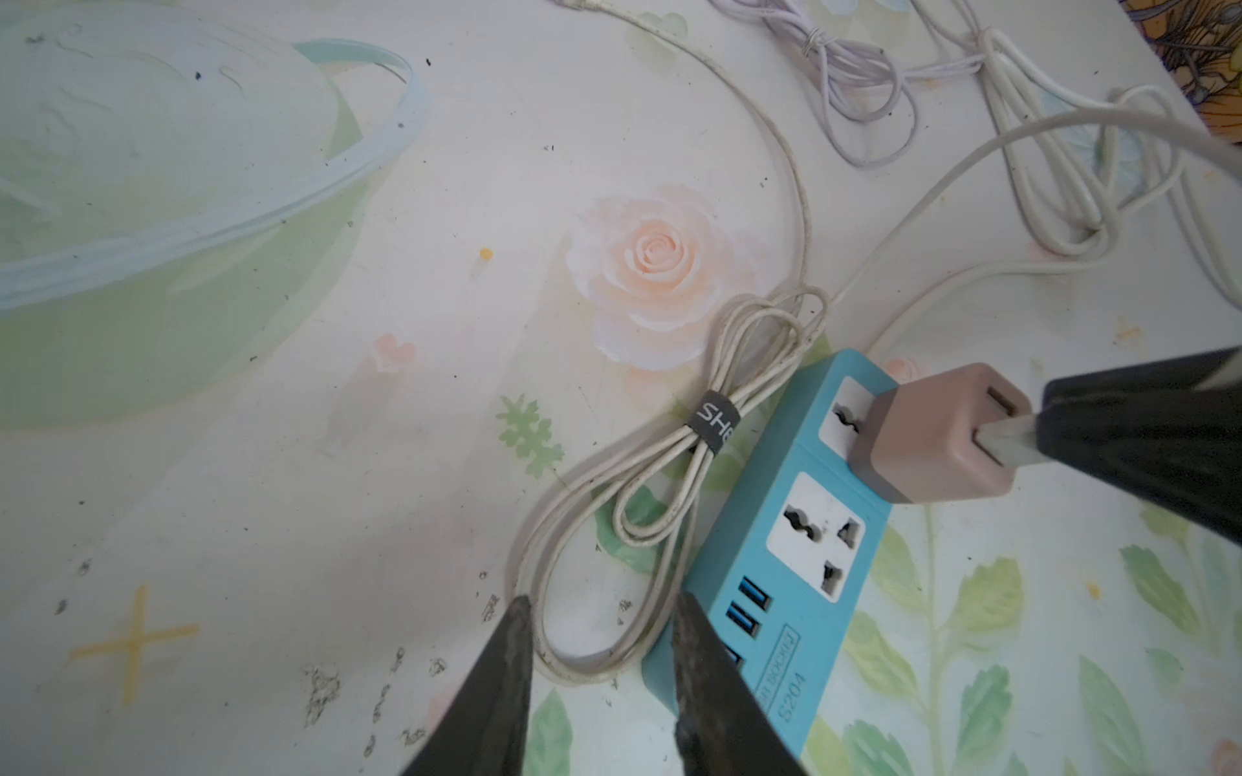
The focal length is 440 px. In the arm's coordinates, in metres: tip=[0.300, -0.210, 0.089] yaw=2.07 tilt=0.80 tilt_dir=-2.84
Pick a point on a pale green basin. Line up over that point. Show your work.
Pale green basin: at (168, 202)
Spot straight below the gripper: (566, 579)
Error right in the picture ~ -0.172 m
Error up in the picture ~ 0.139 m
Picture right, in the arm's axes = (cos(yaw), sin(yaw)) = (cos(2.07), sin(2.07)) = (-0.479, 0.878)
Picture up, in the arm's axes = (-sin(yaw), cos(yaw)) = (-0.878, -0.479)
Move = error right * picture right + error up * picture up = -0.172 * (-0.479, 0.878) + 0.139 * (-0.878, -0.479) = (-0.040, -0.218) m
New position = tip + move = (0.300, -0.210) + (-0.040, -0.218) = (0.260, -0.428) m
Distance to move = sqrt((-0.040)**2 + (-0.218)**2) = 0.222 m
Lined up already (within 0.02 m)? 0.222 >= 0.02, so no
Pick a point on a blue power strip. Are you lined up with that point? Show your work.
Blue power strip: at (794, 550)
Spot straight below the gripper: (566, 579)
Error right in the picture ~ 0.083 m
Error up in the picture ~ 0.010 m
Picture right, in the arm's axes = (cos(yaw), sin(yaw)) = (cos(2.07), sin(2.07)) = (-0.479, 0.878)
Picture up, in the arm's axes = (-sin(yaw), cos(yaw)) = (-0.878, -0.479)
Move = error right * picture right + error up * picture up = 0.083 * (-0.479, 0.878) + 0.010 * (-0.878, -0.479) = (-0.049, 0.068) m
New position = tip + move = (0.300, -0.210) + (-0.049, 0.068) = (0.251, -0.142) m
Distance to move = sqrt((-0.049)**2 + 0.068**2) = 0.084 m
Lined up (within 0.02 m)? 0.084 >= 0.02, so no
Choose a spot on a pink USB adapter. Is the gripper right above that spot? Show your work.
Pink USB adapter: at (935, 443)
Spot straight below the gripper: (566, 579)
Error right in the picture ~ 0.116 m
Error up in the picture ~ 0.043 m
Picture right, in the arm's axes = (cos(yaw), sin(yaw)) = (cos(2.07), sin(2.07)) = (-0.479, 0.878)
Picture up, in the arm's axes = (-sin(yaw), cos(yaw)) = (-0.878, -0.479)
Move = error right * picture right + error up * picture up = 0.116 * (-0.479, 0.878) + 0.043 * (-0.878, -0.479) = (-0.093, 0.081) m
New position = tip + move = (0.300, -0.210) + (-0.093, 0.081) = (0.207, -0.129) m
Distance to move = sqrt((-0.093)**2 + 0.081**2) = 0.123 m
Lined up (within 0.02 m)? 0.123 >= 0.02, so no
